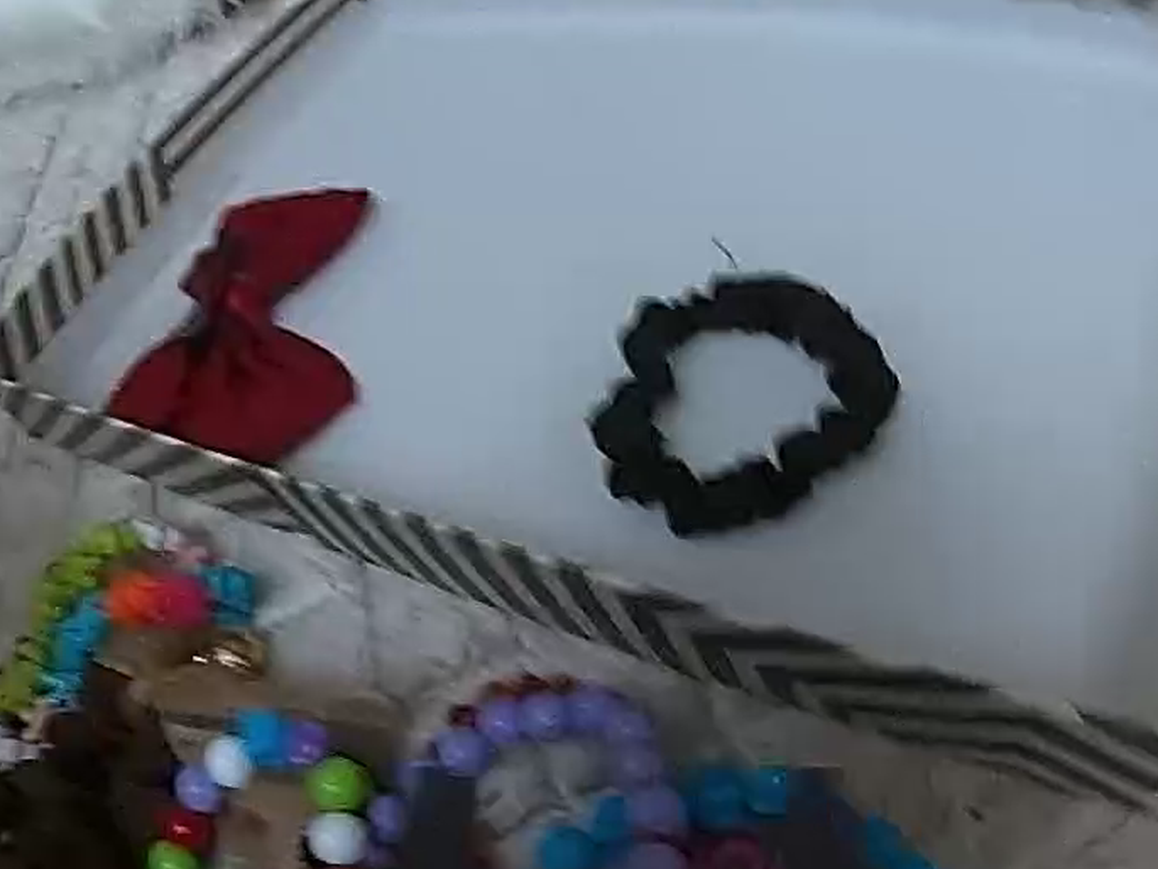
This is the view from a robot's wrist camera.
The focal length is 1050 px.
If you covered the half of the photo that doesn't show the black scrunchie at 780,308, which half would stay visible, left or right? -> right
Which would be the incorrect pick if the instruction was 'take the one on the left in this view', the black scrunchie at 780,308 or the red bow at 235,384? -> the black scrunchie
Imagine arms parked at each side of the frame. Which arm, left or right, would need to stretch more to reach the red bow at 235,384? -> right
